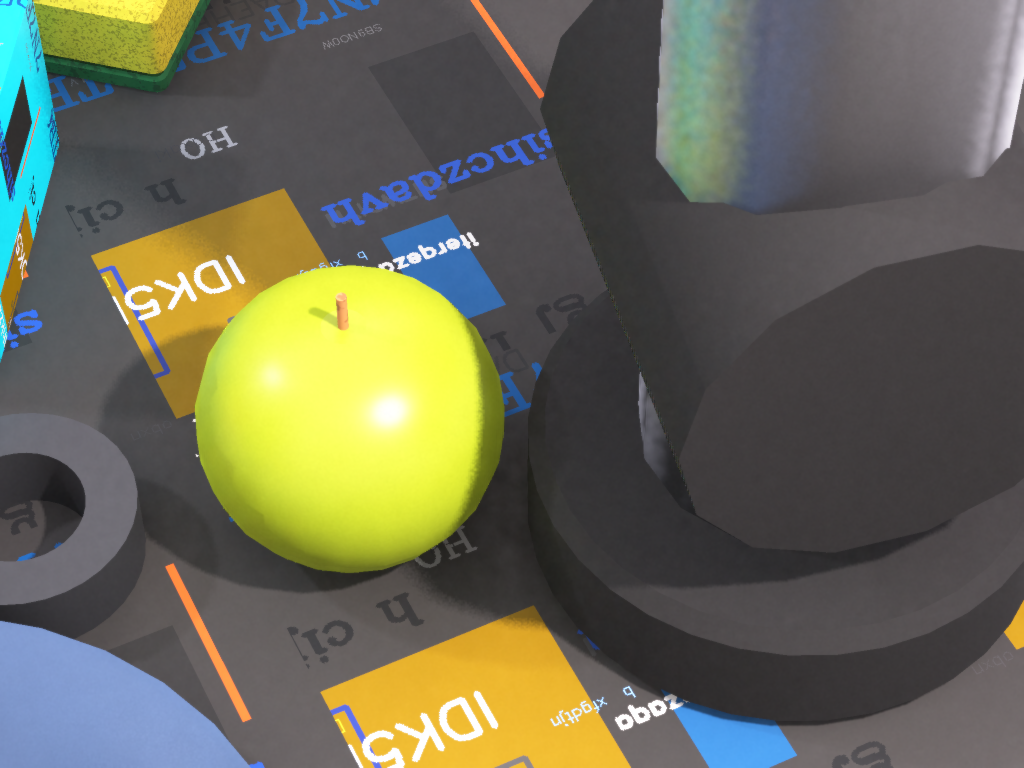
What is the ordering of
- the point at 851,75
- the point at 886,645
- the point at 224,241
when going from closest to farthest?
the point at 851,75 → the point at 886,645 → the point at 224,241

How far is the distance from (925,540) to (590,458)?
7.9 centimetres

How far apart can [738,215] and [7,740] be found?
20.8 cm

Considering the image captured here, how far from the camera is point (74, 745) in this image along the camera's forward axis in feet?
1.992

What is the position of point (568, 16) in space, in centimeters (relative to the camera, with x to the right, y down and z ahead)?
(1.6, -10.5, 77.6)

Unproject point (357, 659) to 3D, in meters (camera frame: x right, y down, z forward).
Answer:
(-0.036, 0.065, 0.637)

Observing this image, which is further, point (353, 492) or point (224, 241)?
point (224, 241)

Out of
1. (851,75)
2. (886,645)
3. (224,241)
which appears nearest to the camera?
(851,75)

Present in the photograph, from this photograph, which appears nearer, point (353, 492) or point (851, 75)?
point (851, 75)

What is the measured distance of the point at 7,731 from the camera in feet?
2.004

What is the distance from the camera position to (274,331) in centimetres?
61.6

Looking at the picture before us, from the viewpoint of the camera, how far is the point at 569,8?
0.778m

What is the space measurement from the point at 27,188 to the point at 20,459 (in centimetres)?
8.9

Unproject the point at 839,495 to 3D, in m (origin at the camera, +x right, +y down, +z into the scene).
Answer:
(0.069, 0.023, 0.572)

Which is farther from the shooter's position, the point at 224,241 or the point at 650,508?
the point at 224,241

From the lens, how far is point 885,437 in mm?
560

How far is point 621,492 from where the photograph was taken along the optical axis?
0.624 m

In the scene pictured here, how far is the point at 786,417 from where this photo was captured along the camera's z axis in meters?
0.545

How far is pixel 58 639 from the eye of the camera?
615 millimetres

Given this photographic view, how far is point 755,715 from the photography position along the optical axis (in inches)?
24.48

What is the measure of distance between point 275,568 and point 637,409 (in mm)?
95

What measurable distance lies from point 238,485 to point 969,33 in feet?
0.681

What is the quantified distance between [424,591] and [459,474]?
43mm
